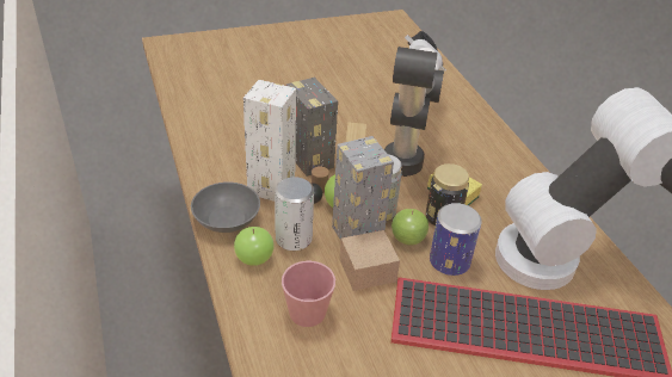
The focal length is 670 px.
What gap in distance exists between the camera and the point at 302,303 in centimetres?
101.9

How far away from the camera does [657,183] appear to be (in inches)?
41.34

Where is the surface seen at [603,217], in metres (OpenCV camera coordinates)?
(0.892, 0.098, 2.223)

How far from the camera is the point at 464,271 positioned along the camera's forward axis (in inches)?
45.96

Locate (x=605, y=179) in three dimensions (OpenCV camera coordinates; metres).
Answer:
(0.427, -0.014, 1.054)

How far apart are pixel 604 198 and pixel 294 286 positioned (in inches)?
20.44

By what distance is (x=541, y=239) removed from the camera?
1.07 m

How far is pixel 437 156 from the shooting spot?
1425 mm

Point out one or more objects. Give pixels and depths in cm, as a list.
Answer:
- box (314,125): 128.1 cm
- can (455,239): 110.8 cm

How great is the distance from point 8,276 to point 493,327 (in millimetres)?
699

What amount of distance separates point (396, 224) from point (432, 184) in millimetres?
101

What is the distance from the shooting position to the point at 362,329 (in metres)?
1.07

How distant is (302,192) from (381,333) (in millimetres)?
265

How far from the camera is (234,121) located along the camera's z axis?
1.49 m

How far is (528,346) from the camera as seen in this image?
3.419ft
